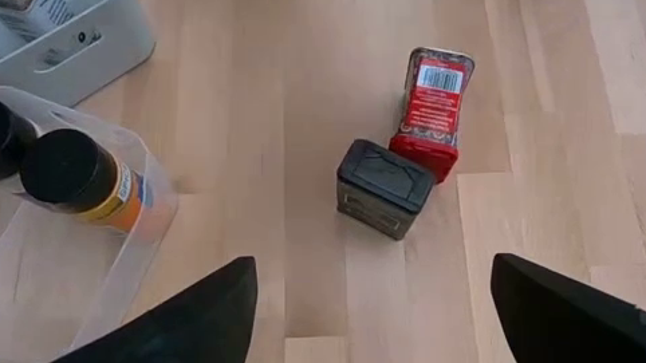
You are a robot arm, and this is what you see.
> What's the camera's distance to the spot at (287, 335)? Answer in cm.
31.9
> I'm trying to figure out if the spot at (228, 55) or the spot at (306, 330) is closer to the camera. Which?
spot at (306, 330)
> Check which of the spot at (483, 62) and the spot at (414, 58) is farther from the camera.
spot at (483, 62)
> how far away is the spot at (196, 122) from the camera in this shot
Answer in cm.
38.1
